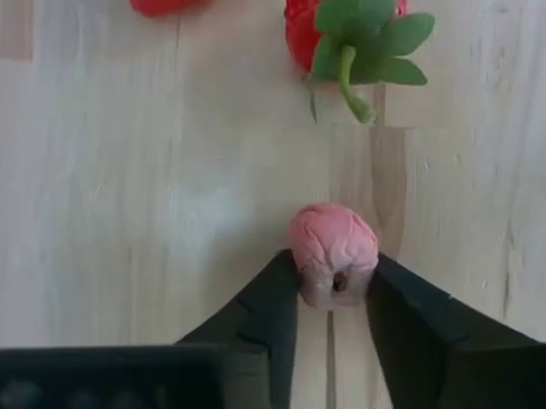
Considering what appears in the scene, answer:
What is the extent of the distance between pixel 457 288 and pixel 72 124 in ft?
0.42

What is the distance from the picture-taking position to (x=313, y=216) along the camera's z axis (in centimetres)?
9.6

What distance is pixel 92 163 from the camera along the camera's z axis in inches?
4.48

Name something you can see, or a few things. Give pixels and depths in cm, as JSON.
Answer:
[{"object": "small pink berry", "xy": [332, 241], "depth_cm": 9.0}]

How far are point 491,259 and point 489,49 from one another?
6.6cm

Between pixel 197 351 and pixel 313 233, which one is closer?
pixel 197 351

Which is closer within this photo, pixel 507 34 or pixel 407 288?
pixel 407 288

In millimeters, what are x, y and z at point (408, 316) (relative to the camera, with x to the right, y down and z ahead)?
(27, 22, 71)

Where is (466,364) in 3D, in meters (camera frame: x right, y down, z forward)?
(0.029, 0.024, 0.052)

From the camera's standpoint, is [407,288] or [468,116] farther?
[468,116]

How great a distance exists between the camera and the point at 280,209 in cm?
11.2

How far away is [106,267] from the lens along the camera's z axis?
114 millimetres

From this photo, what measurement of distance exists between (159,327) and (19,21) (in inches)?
3.90

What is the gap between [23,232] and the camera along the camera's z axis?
114mm

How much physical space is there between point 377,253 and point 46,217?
0.316 ft

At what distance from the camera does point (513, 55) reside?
0.362 feet

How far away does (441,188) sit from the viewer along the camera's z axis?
0.11 m

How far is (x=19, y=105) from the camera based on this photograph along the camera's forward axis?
114 mm
